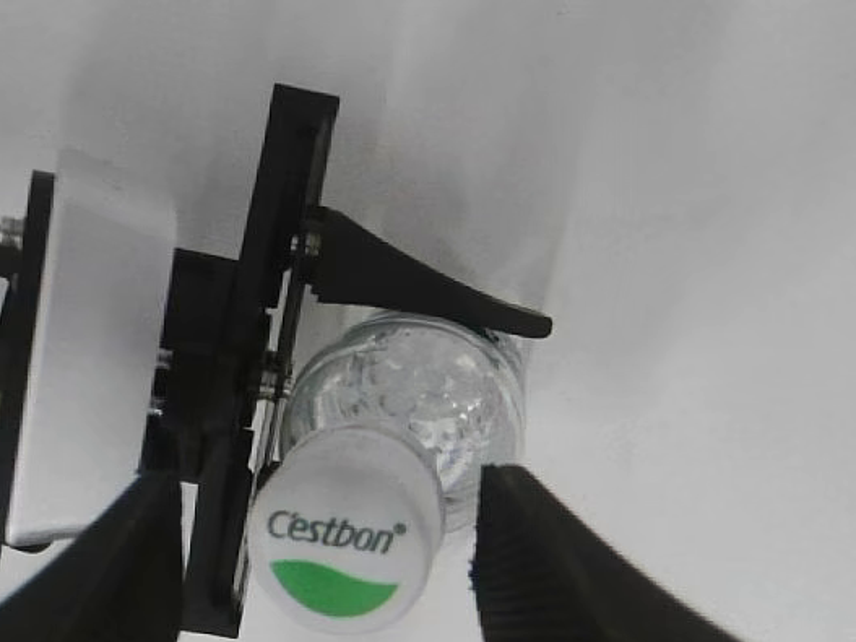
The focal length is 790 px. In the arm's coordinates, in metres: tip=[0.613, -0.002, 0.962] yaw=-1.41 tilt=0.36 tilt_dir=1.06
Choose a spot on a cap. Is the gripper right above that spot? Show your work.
Cap: at (346, 548)
Spot straight below the gripper: (345, 507)
Error right in the picture ≈ 0.000 m
Error up in the picture ≈ -0.007 m
Picture right, in the arm's axes = (cos(yaw), sin(yaw)) = (cos(-1.41), sin(-1.41)) = (0.160, -0.987)
Picture up, in the arm's axes = (-sin(yaw), cos(yaw)) = (0.987, 0.160)
Move = error right × picture right + error up × picture up = 0.000 × (0.160, -0.987) + (-0.007) × (0.987, 0.160) = (-0.007, -0.001) m
Target = tip + move = (0.613, -0.002) + (-0.007, -0.001) = (0.606, -0.003) m
Length of the move = √((-0.007)² + (-0.001)²) = 0.007 m
Lined up (within 0.02 m)? 0.007 < 0.02, so yes
